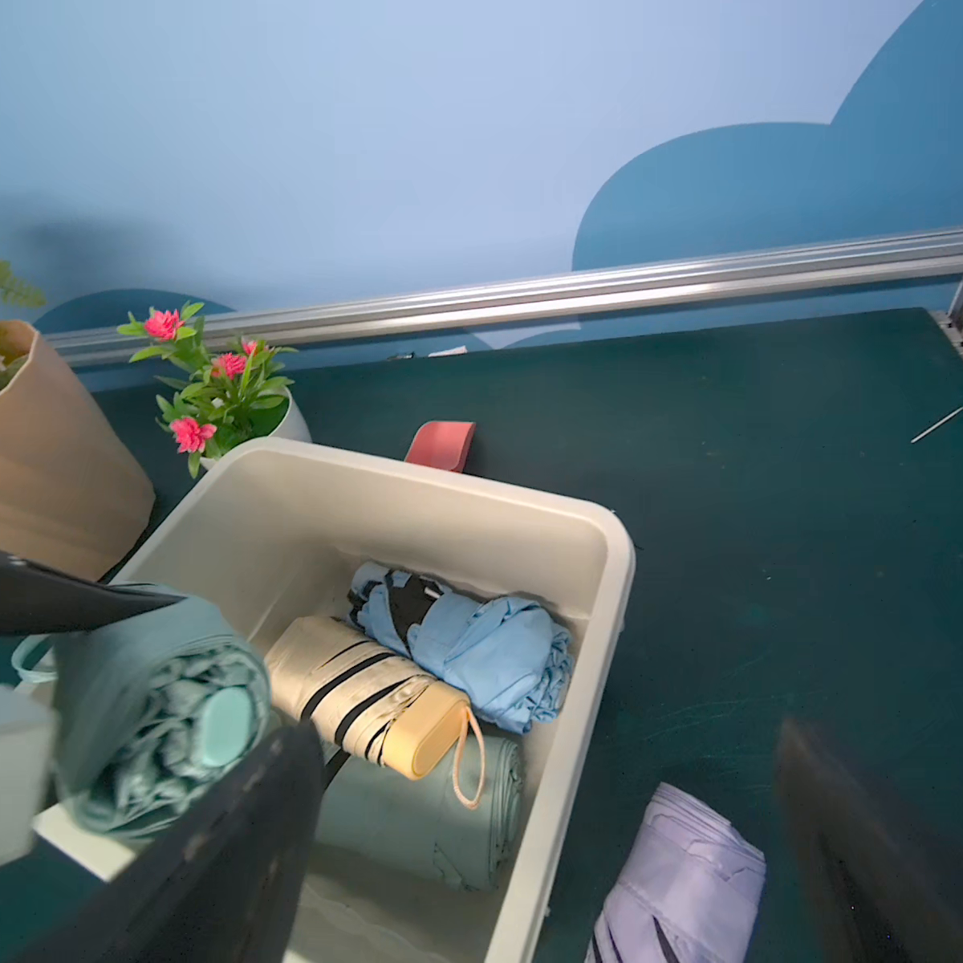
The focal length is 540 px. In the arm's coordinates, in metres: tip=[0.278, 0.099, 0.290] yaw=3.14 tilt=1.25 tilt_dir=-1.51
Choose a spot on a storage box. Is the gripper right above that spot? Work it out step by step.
Storage box: at (296, 509)
Where the gripper would land: (635, 943)
Gap right in the picture ≈ -0.222 m
Gap up in the picture ≈ 0.229 m
Picture right, in the arm's axes = (cos(yaw), sin(yaw)) = (cos(3.14), sin(3.14)) = (-1.000, 0.002)
Picture up, in the arm's axes = (-sin(yaw), cos(yaw)) = (-0.002, -1.000)
Move = gap right × picture right + gap up × picture up = -0.222 × (-1.000, 0.002) + 0.229 × (-0.002, -1.000) = (0.222, -0.229) m
New position = tip + move = (0.278, 0.099) + (0.222, -0.229) = (0.500, -0.130) m
Distance to move = √(0.222² + (-0.229)²) = 0.319 m
Lined up (within 0.02 m)? 0.319 ≥ 0.02, so no
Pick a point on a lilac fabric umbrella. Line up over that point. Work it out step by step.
Lilac fabric umbrella: at (681, 904)
Where the gripper would land: (635, 943)
Gap right in the picture ≈ 0.025 m
Gap up in the picture ≈ 0.013 m
Picture right, in the arm's axes = (cos(yaw), sin(yaw)) = (cos(3.14), sin(3.14)) = (-1.000, 0.002)
Picture up, in the arm's axes = (-sin(yaw), cos(yaw)) = (-0.002, -1.000)
Move = gap right × picture right + gap up × picture up = 0.025 × (-1.000, 0.002) + 0.013 × (-0.002, -1.000) = (-0.025, -0.013) m
New position = tip + move = (0.278, 0.099) + (-0.025, -0.013) = (0.253, 0.086) m
Distance to move = √((-0.025)² + (-0.013)²) = 0.028 m
Lined up to begin with (within 0.02 m)? 0.028 ≥ 0.02, so no
